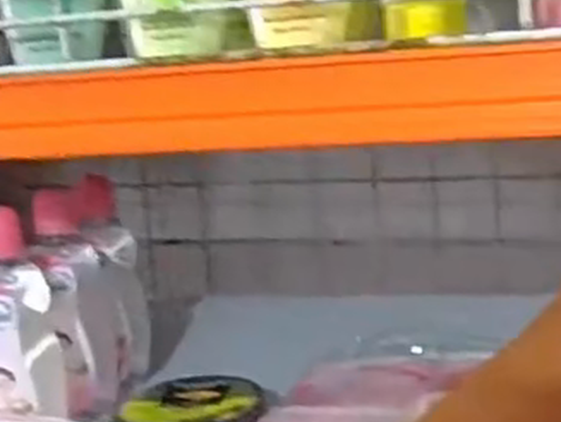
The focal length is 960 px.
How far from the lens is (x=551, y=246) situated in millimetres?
748

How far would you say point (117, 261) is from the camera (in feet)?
1.94

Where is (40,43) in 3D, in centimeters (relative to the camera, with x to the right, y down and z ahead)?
(-10.7, -7.5, 43.2)

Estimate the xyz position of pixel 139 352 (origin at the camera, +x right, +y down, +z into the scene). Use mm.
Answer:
(-86, 86, 603)

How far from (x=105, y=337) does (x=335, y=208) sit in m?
0.26

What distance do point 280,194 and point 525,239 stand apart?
0.20m

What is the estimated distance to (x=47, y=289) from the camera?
51.3 cm

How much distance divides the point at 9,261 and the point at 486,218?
15.54 inches

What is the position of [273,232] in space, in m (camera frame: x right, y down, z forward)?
(-0.005, 0.017, 0.803)

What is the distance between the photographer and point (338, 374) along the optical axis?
0.52 metres

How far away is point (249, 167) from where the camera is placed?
2.518 feet

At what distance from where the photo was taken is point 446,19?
0.37 metres

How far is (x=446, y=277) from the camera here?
2.564 feet

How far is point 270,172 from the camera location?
2.503ft

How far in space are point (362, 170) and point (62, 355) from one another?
1.000ft

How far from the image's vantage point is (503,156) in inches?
28.21

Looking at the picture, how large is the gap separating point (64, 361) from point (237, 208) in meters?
0.29

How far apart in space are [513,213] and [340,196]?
0.451ft
